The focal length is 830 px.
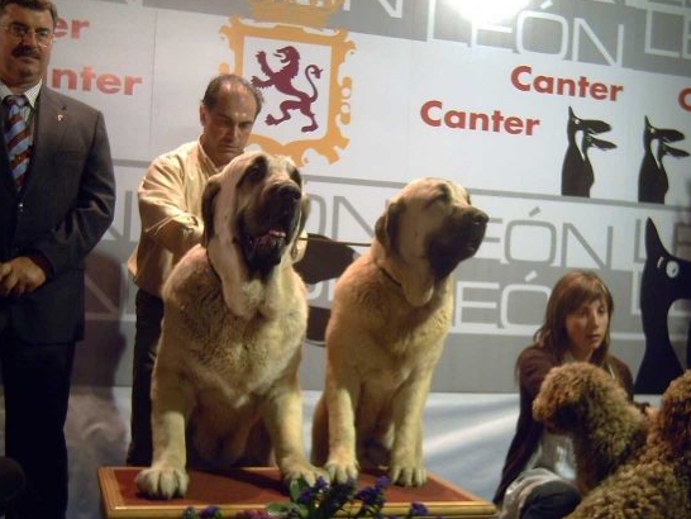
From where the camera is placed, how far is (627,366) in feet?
11.4

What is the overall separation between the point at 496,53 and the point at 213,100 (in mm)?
1532

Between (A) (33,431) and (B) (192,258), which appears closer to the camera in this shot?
(B) (192,258)

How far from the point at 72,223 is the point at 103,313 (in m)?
0.77

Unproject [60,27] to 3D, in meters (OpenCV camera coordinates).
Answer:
(-1.08, -0.88, 3.17)

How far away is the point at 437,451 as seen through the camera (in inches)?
142

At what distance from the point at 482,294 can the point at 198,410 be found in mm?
1791

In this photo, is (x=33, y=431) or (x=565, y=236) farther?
(x=565, y=236)

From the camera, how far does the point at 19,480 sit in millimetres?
1849

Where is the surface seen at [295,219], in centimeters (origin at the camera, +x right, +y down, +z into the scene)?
(-12, -10, 201)

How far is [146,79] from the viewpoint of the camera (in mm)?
3275

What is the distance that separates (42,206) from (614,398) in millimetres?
1765

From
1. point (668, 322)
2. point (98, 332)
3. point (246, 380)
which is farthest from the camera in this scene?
point (668, 322)

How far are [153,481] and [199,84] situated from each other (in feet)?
6.07

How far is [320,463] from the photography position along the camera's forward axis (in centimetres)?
244

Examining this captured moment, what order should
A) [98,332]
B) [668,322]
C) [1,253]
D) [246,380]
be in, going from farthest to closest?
[668,322]
[98,332]
[1,253]
[246,380]

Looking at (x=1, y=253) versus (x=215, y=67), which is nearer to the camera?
(x=1, y=253)

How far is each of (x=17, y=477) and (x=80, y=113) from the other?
1.30 meters

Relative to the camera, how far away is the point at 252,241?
201 centimetres

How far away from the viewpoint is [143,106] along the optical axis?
129 inches

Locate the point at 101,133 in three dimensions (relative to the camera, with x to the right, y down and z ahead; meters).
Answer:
(-0.80, -0.42, 2.75)

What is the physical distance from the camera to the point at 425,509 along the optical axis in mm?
1963

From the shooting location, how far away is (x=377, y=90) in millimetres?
3522
